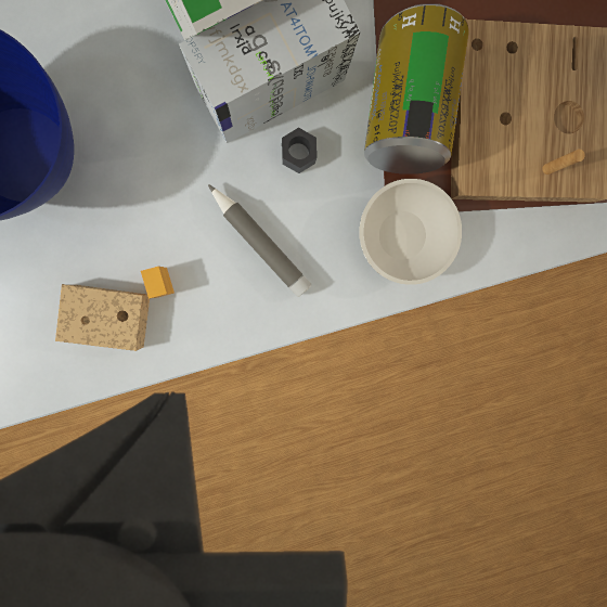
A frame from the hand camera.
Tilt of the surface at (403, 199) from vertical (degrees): 54
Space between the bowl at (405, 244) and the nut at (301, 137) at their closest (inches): 2.5
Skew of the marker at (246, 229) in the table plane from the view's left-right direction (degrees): 48
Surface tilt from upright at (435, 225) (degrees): 56
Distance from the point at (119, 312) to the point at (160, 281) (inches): 2.0
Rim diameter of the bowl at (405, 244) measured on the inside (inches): 3.5
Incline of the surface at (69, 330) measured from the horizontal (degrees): 0
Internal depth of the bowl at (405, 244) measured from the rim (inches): 0.9
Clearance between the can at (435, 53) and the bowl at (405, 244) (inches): 0.4
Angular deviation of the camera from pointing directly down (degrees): 5
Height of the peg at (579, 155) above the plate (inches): 1.4
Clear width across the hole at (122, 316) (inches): 0.4
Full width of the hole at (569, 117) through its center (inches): 1.2
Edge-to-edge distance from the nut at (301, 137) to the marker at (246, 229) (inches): 2.3
